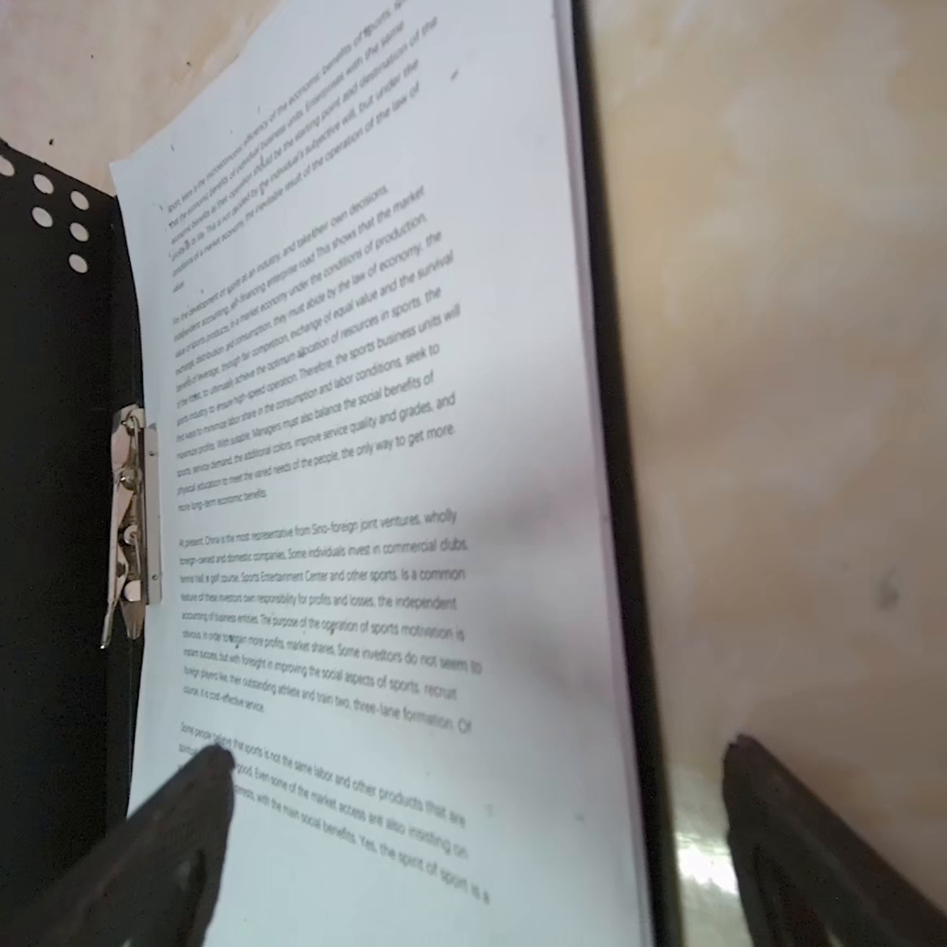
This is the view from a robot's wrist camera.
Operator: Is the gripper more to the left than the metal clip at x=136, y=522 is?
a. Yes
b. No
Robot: b
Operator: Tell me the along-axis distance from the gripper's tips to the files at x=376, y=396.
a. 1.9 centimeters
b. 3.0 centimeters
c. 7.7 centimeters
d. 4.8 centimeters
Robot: c
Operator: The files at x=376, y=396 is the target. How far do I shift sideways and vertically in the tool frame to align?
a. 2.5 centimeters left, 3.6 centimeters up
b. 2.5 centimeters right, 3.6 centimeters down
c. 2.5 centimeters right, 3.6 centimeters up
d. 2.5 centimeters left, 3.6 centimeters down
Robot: a
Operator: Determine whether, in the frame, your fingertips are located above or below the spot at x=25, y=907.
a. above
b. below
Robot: a
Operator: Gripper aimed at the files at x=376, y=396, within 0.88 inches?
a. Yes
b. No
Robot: b
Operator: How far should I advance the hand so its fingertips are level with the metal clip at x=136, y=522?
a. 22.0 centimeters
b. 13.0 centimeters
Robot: b
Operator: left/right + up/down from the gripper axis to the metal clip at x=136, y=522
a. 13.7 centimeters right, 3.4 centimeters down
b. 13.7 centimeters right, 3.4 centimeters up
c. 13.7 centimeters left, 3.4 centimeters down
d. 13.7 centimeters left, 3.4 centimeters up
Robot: c
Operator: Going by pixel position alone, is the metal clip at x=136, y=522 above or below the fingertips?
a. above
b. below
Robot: a
